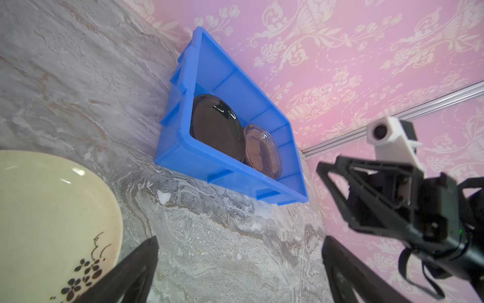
Distance from the fingertips to the blue bin located at (x=209, y=167): 7 inches.
Moving straight along its axis, the tool tip reaches the level of the cream plate located at (x=52, y=210) after 2 inches.
The sideways correction needed to align the end effector with the cream plate located at (x=52, y=210) is 7 inches to the left.
